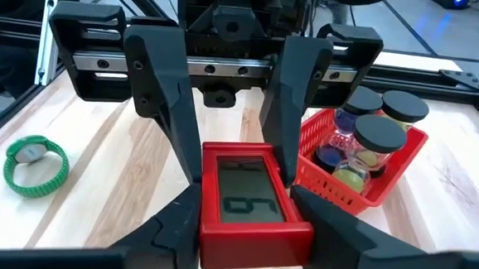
Of two statements, 'the watch at (27, 150) is left of the centre' and 'the watch at (27, 150) is right of the centre', which is false, the second or the first?

The second

Is there more horizontal room between the green strap at (35, 191) and the right edge of the photo than between it and the left edge?

Yes

If I flick the watch at (27, 150) sideways toward whichever left-or-right border of the image is closest, does it go right or left?

Left

In pixel coordinates with the origin at the top-left and y increasing downward, which has the larger y value: the watch at (27, 150) or the green strap at (35, 191)?

The green strap

